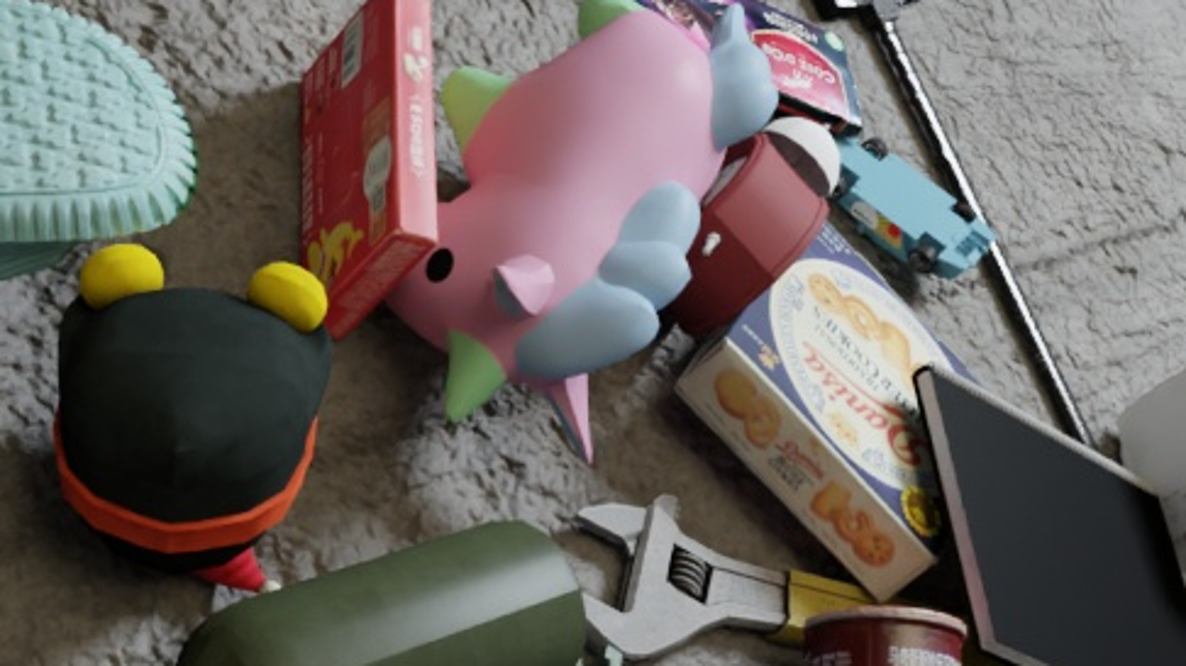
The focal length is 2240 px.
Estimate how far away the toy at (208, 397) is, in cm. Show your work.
Opposite edges: (147, 247), (150, 566)
Actual size ≈ 11.7 cm
Size in the image = √((150 - 147)² + (566 - 247)²) = 319 px
Depth = focal length × actual size / size in the image = 2240 × 11.7 / 319 = 82.2 cm
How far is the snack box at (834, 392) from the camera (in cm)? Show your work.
Opposite edges: (716, 334), (938, 561)
Actual size ≈ 15.2 cm
Size in the image = √((938 - 716)² + (561 - 334)²) = 318 px
Depth = focal length × actual size / size in the image = 2240 × 15.2 / 318 = 107.1 cm
